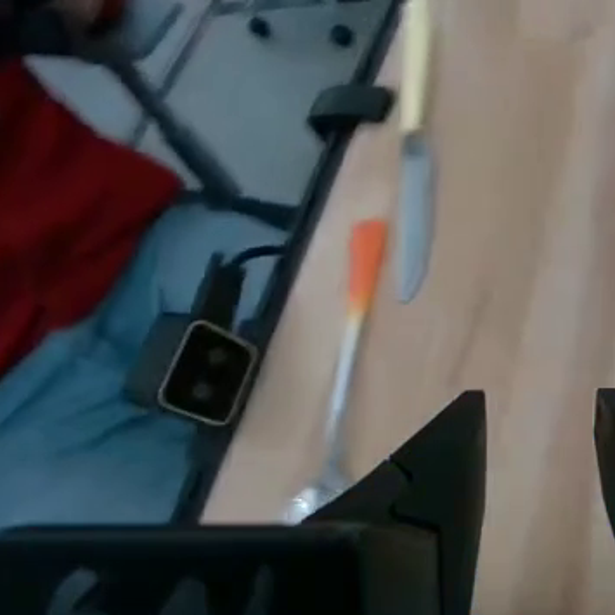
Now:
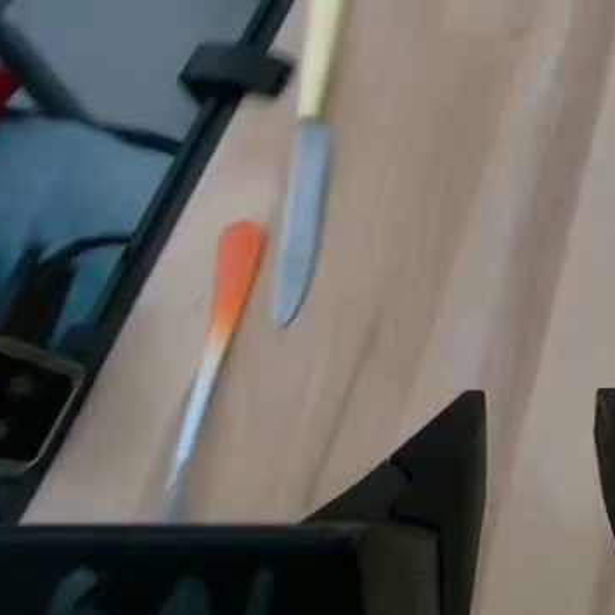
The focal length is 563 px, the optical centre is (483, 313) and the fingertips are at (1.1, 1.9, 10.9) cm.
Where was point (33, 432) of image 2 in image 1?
[226, 395]
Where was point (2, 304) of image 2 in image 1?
[201, 296]
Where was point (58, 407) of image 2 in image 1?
[241, 376]
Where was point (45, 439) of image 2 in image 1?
[234, 401]
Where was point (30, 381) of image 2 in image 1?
[222, 353]
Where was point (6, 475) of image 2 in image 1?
[213, 424]
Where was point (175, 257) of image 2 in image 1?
[317, 256]
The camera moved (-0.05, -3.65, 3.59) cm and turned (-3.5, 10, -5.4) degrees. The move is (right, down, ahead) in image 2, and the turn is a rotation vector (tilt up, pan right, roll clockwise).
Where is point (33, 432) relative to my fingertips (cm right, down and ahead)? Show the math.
Same point in image 1: (226, 395)
Lens distortion: small
Corrected for the turn = (226, 395) rotated by (3.5, -10, 5.4) degrees = (92, 335)
Disparity in y = 335 - 432 = -97 px
Pixels from centre = 335 - 313 = 22 px
Depth = (focal length · move down - pixels from centre · move ahead) / disparity = (563 · (-3.65) - 22 · 3.59) / (-97) = (-2054.95 - 78.98) / (-97) = -2133.93 / (-97) = 22.0 cm
Right of the camera ≈ -17.8 cm
Down from the camera ≈ 4.7 cm
From the fingertips = (right, down, depth) - fingertips = (-17.8, 4.7, 22.0) - (1.1, 1.9, 10.9) = (-18.9, 2.8, 11.1) cm
Would closing now pinch that exact spot? no
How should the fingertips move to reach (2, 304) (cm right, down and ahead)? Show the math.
Same point in image 1: (201, 296)
Lens distortion: small
Corrected for the turn = (201, 296) rotated by (3.5, -10, 5.4) degrees = (68, 223)
Disparity in y = 223 - 304 = -81 px
Pixels from centre = 223 - 313 = -90 px
Depth = (focal length · move down - pixels from centre · move ahead) / disparity = (563 · (-3.65) - (-90) · 3.59) / (-81) = (-2054.95 - (-323.1)) / (-81) = -1731.85 / (-81) = 21.4 cm
Right of the camera ≈ -18.5 cm
Down from the camera ≈ -0.4 cm
From the fingertips = (right, down, depth) - fingertips = (-18.5, -0.4, 21.4) - (1.1, 1.9, 10.9) = (-19.6, -2.3, 10.5) cm
Would closing now pinch that exact spot? no
